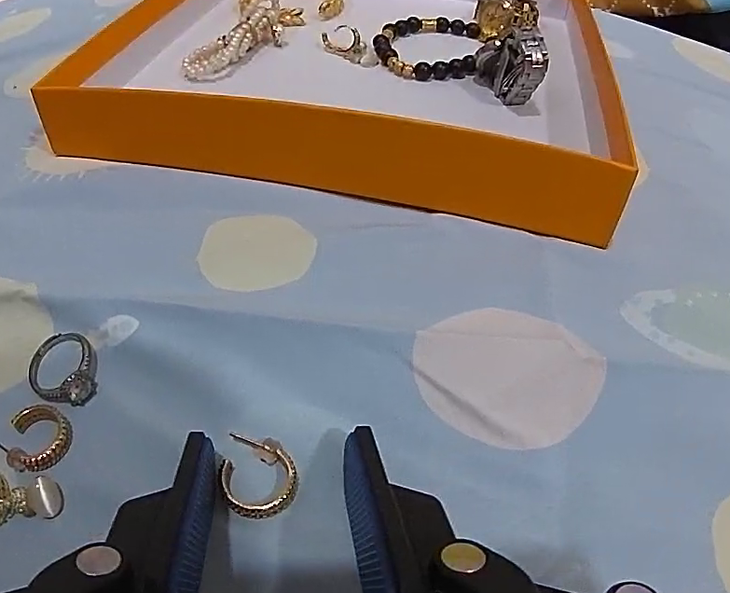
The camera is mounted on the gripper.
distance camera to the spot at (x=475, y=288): 158 millimetres.
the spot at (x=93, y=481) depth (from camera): 118 millimetres.
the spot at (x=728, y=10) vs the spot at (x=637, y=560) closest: The spot at (x=637, y=560).
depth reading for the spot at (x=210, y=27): 273 millimetres.
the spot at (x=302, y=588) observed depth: 106 millimetres.
